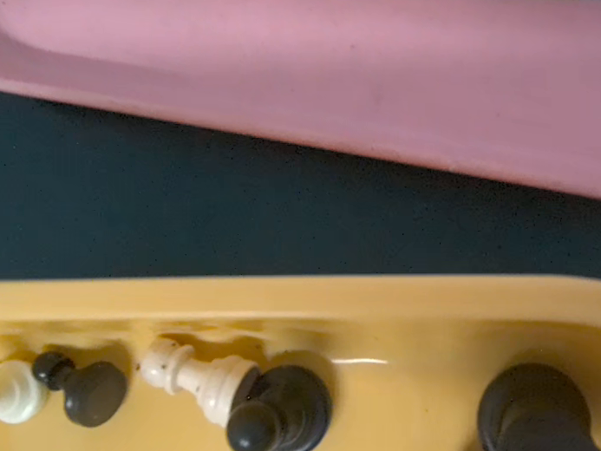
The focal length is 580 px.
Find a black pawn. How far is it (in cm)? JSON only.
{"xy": [94, 387], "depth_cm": 14.6}
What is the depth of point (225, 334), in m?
0.145
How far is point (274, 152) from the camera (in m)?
0.157
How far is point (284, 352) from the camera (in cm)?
14.6
